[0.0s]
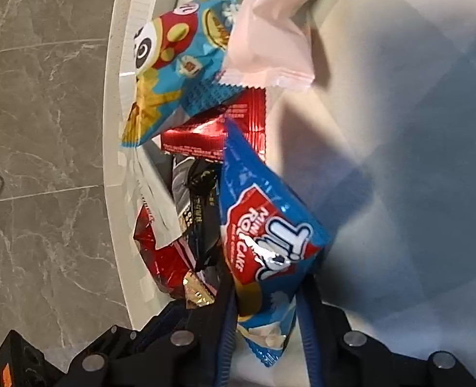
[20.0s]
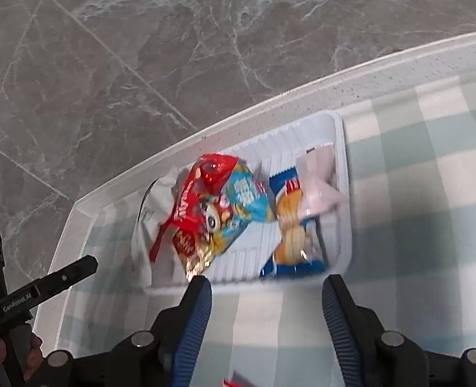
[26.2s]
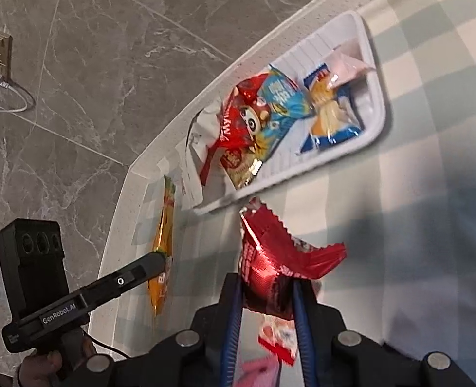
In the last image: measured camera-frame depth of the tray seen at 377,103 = 19.3 cm
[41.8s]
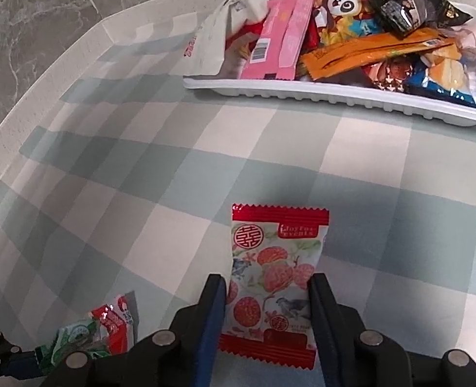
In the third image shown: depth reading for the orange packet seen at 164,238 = 26.3 cm
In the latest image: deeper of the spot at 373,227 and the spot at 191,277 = the spot at 191,277
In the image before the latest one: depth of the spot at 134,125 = 56.7 cm
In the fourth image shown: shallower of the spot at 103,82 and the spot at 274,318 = the spot at 274,318
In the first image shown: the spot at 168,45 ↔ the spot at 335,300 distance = 12.5 cm
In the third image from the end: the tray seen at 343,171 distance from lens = 24.7 cm
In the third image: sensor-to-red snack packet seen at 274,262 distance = 10.1 cm
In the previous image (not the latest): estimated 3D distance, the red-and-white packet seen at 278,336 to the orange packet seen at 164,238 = 13.1 cm
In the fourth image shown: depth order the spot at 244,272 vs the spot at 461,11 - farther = the spot at 461,11
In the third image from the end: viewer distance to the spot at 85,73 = 32.9 cm
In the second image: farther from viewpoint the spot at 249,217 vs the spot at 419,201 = the spot at 249,217
